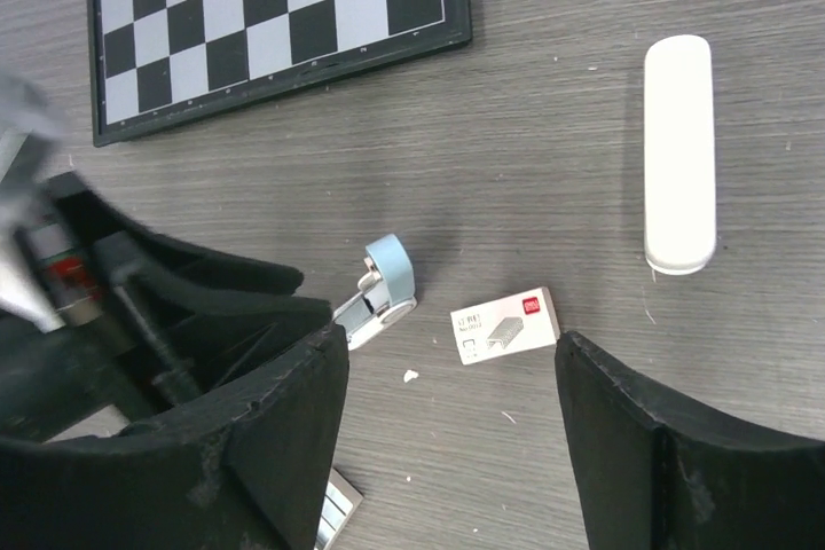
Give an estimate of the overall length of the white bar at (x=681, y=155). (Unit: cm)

I make the white bar at (x=681, y=155) about 11 centimetres.

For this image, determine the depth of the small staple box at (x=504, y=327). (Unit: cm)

It's 26 centimetres away.

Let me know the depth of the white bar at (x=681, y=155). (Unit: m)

Maybe 0.21 metres.

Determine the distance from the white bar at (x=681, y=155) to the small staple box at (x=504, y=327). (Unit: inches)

5 inches or so.

